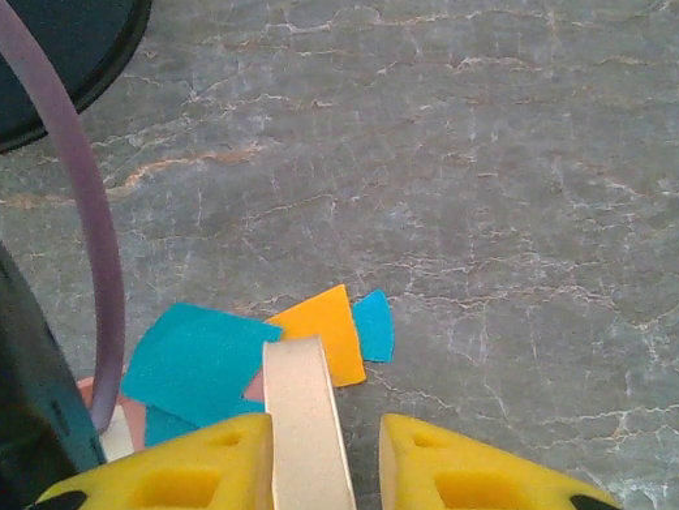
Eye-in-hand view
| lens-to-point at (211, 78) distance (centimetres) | 33.3 |
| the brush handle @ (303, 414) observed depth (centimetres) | 16.1 |
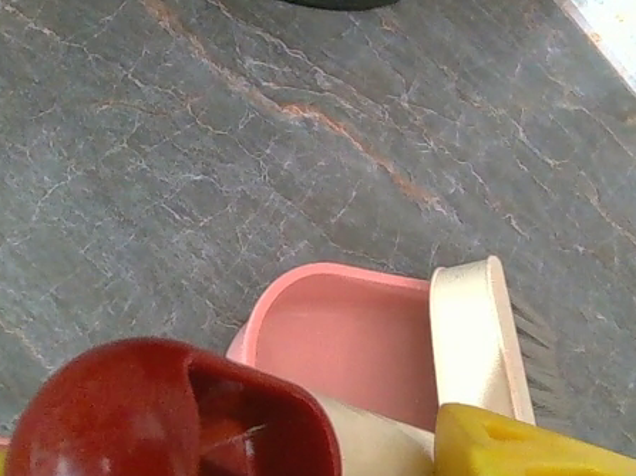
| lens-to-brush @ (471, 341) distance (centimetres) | 17.2 |
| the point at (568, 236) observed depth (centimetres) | 30.0 |
